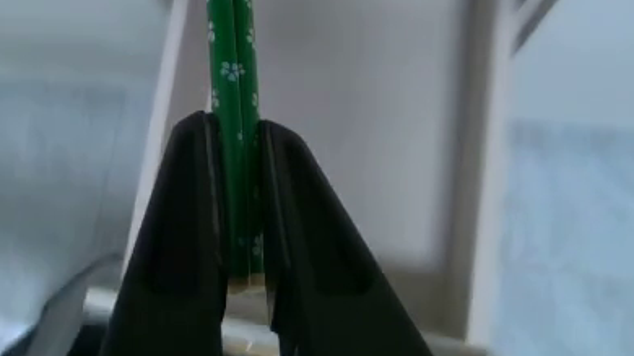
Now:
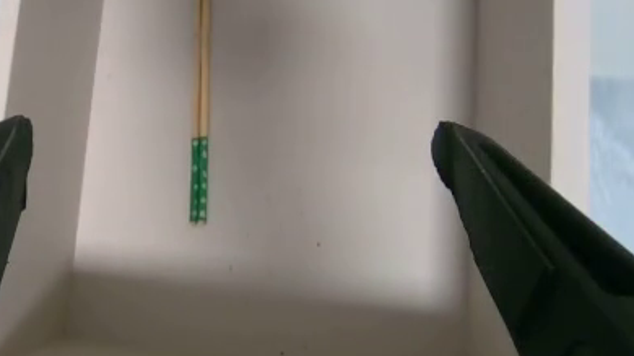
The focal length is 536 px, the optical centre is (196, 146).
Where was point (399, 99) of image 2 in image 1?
[411, 131]
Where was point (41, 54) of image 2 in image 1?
[182, 93]
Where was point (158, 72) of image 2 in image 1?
hidden
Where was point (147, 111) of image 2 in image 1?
hidden
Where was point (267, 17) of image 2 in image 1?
[324, 71]
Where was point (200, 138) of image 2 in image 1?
hidden
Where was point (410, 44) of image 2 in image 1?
[421, 94]
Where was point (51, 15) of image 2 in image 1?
[188, 69]
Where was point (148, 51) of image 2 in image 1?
hidden
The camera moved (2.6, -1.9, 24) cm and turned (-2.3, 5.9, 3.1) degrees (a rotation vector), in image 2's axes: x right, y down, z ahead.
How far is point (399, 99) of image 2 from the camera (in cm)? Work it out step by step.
In image 1: (411, 131)
Lens distortion: small
Without the rotation = (411, 131) rotated by (2.3, -5.9, -3.1) degrees = (348, 101)
Disparity in x = 348 - 399 = -51 px
Pixels from centre = 348 - 196 = 152 px
Depth = (focal length * move right - pixels from centre * move ahead) / disparity = (536 * 2.6 - 152 * 24) / (-51) = (1393.6 - 3648) / (-51) = -2254.4 / (-51) = 44.2 cm
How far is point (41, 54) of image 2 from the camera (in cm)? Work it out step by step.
In image 1: (182, 93)
Lens distortion: small
Without the rotation = (182, 93) rotated by (2.3, -5.9, -3.1) degrees = (123, 73)
Disparity in x = 123 - 41 = 82 px
Pixels from centre = 123 - 196 = -73 px
Depth = (focal length * move right - pixels from centre * move ahead) / disparity = (536 * 2.6 - (-73) * 24) / 82 = (1393.6 - (-1752)) / 82 = 3145.6 / 82 = 38.4 cm
